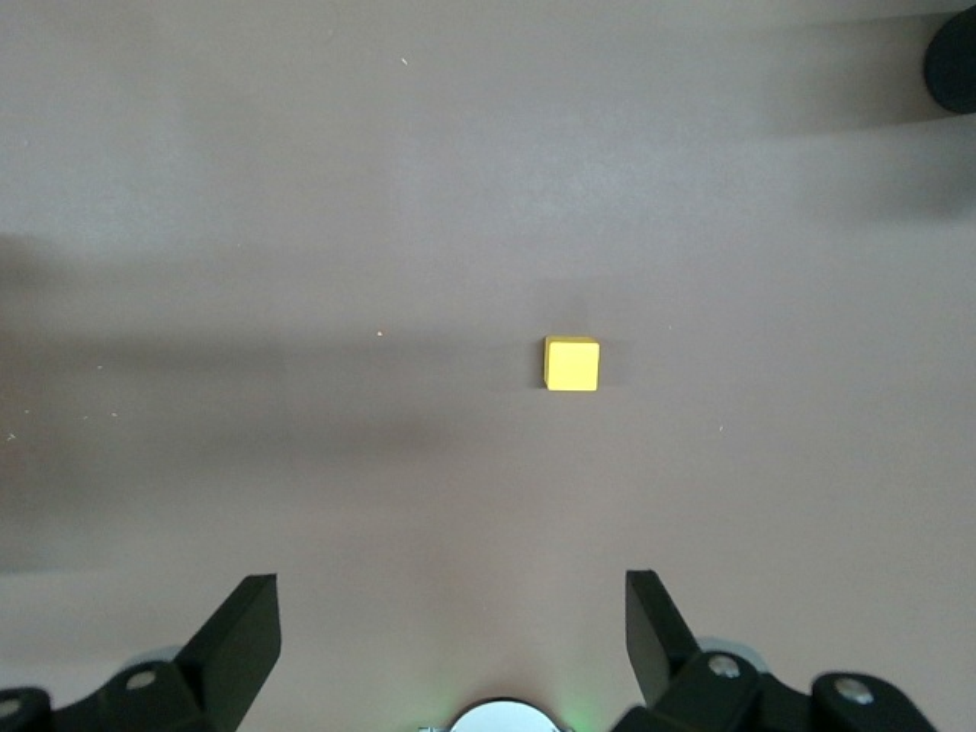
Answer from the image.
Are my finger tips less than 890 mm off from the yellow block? Yes
